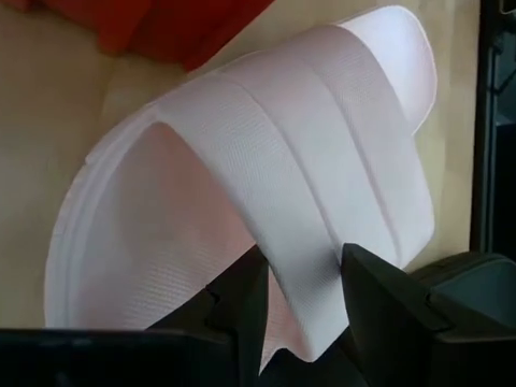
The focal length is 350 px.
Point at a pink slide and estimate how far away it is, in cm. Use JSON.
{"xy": [266, 160], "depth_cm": 9.8}
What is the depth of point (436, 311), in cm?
6.3
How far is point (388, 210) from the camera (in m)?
0.123
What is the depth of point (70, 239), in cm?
11.0
